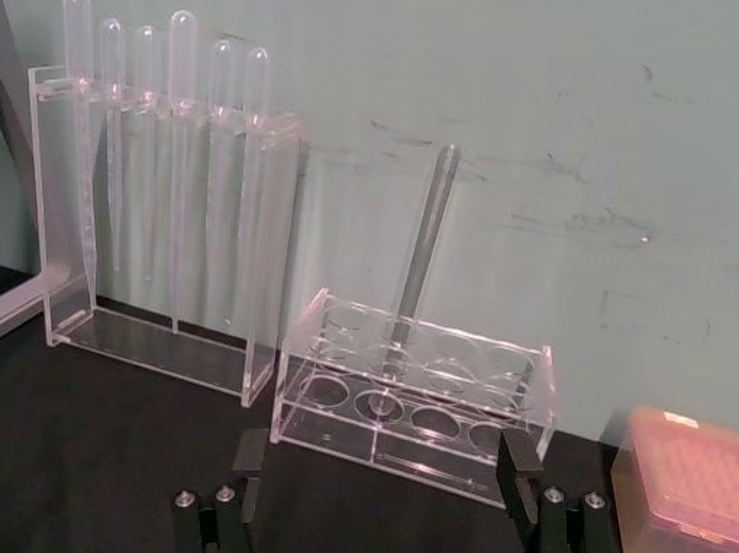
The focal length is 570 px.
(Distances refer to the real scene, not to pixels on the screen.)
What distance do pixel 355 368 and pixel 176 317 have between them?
14.9cm

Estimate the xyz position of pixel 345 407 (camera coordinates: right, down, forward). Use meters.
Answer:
(-0.016, 0.086, 0.375)

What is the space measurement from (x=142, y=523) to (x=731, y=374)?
14.12 inches

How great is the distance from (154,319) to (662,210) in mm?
365

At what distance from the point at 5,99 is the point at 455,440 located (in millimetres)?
360

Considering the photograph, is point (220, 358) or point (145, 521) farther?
point (220, 358)

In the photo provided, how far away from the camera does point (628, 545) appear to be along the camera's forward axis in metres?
0.32

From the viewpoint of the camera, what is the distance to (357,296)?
1.349 feet

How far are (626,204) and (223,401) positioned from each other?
280 mm

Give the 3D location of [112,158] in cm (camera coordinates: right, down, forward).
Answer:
(-18.4, -8.5, 40.1)

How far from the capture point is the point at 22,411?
0.34 metres

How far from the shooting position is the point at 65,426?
0.34 m

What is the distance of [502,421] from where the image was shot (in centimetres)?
38.7

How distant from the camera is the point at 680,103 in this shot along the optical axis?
0.31 m

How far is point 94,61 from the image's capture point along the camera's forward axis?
1.088 ft

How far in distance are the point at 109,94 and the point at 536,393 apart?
12.65 inches

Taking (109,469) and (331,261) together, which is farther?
(331,261)

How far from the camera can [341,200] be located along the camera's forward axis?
384mm

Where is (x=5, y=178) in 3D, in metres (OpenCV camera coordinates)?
(-0.294, -0.079, 0.450)

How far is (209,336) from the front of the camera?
43.9cm
